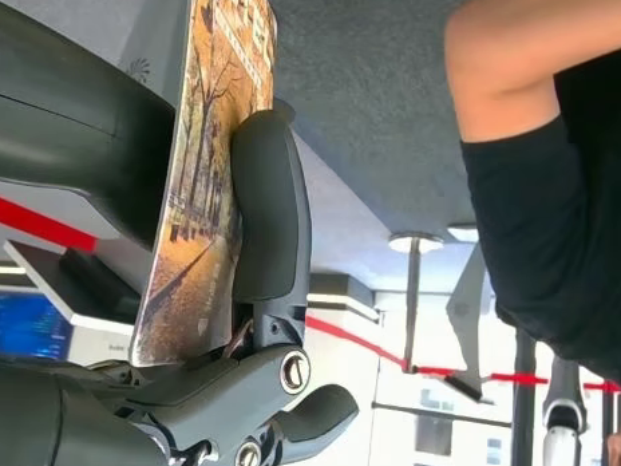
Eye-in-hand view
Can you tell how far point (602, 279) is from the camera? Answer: Around 70.8cm
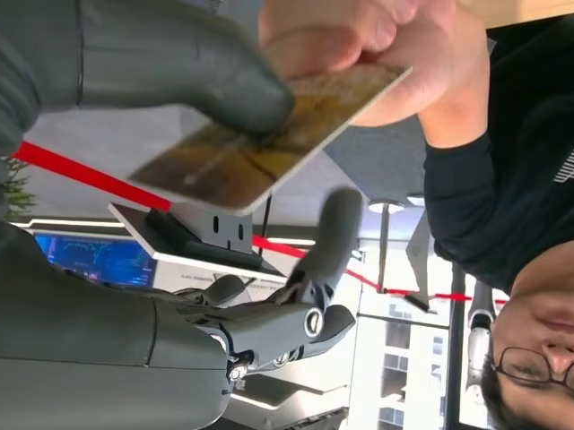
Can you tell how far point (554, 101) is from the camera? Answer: Around 66.7cm
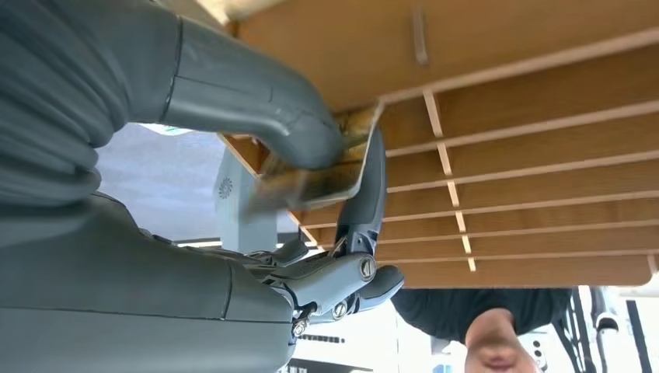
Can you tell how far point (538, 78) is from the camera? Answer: Around 13.8cm
